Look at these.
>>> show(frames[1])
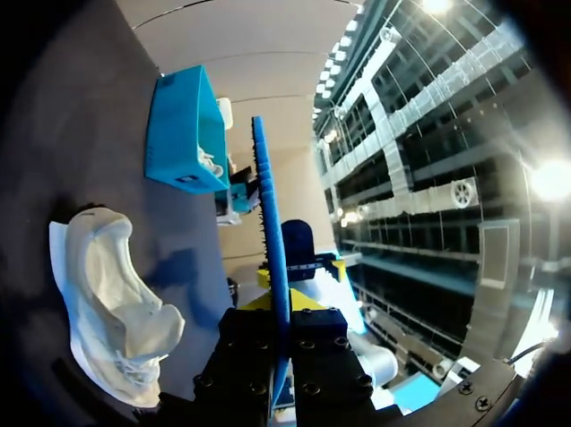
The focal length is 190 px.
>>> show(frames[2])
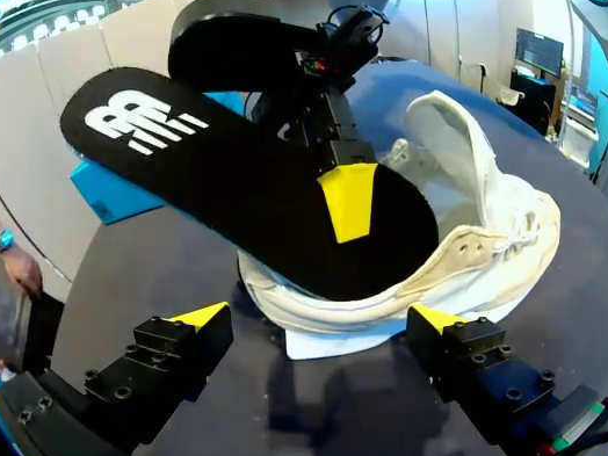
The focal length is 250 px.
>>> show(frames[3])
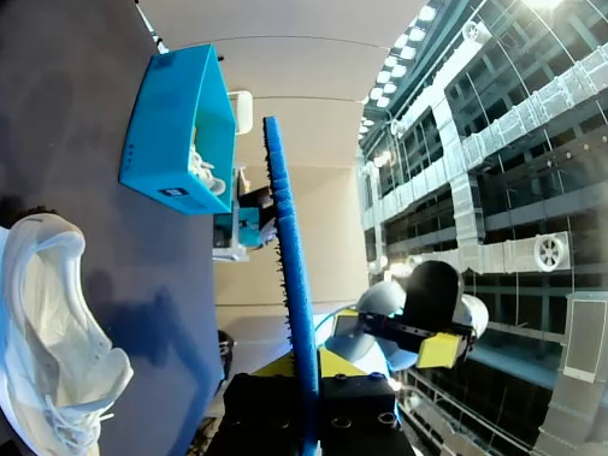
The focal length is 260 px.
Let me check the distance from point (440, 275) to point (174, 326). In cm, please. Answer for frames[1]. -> About 561 cm.
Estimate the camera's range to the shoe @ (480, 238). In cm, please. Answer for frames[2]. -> About 10 cm.
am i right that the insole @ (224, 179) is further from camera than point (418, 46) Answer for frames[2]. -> Nope.
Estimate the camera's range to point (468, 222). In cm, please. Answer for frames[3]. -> About 447 cm.
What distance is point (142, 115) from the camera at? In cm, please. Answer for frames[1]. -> About 31 cm.
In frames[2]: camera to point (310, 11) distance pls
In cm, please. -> About 143 cm.
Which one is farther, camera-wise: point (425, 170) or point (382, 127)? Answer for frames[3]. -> Point (382, 127).
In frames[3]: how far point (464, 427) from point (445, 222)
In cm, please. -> About 522 cm.
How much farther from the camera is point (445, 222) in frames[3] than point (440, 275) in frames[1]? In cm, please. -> 184 cm.
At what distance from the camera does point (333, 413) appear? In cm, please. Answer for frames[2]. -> About 14 cm.
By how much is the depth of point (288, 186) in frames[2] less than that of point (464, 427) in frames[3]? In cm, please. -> 364 cm.
